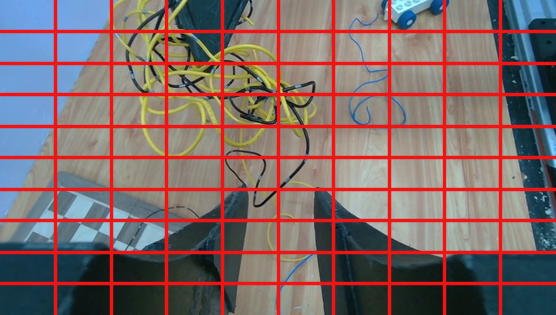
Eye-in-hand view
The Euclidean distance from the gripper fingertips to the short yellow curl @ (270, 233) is 0.225 m.
